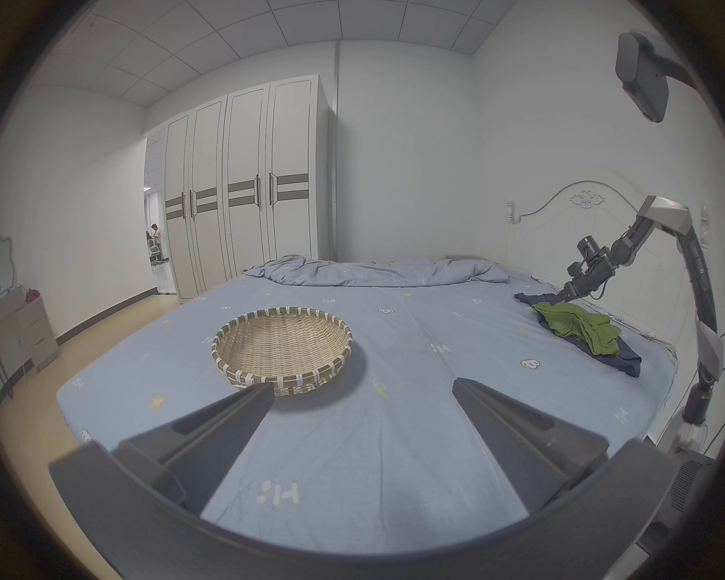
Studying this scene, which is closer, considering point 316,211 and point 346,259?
point 316,211

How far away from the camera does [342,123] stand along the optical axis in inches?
60.03

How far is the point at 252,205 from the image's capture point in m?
1.307

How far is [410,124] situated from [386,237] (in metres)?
1.172

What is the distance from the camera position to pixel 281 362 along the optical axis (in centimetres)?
40.0

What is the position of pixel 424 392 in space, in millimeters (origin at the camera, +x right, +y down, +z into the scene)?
(113, 187, 321)

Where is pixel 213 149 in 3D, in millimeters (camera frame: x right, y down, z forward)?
(-1223, -1149, 1133)

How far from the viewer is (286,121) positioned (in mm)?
1109

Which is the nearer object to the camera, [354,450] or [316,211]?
[354,450]

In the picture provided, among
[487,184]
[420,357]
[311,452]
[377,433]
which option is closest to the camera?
[311,452]

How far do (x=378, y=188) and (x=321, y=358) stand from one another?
1.758 m

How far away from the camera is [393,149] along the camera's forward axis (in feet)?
5.299

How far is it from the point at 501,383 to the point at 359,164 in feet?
6.407

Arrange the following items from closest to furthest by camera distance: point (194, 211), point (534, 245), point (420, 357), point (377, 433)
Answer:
point (377, 433), point (420, 357), point (534, 245), point (194, 211)

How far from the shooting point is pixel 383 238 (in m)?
1.896

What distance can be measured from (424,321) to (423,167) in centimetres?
173.1

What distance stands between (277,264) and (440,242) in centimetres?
156.8

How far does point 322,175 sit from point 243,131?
0.749 metres

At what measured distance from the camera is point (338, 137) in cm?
157.3

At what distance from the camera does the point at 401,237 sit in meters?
1.893

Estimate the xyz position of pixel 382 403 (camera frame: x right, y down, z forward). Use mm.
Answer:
(34, 193, 303)

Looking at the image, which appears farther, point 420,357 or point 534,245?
point 534,245

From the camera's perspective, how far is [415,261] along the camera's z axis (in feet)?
3.959
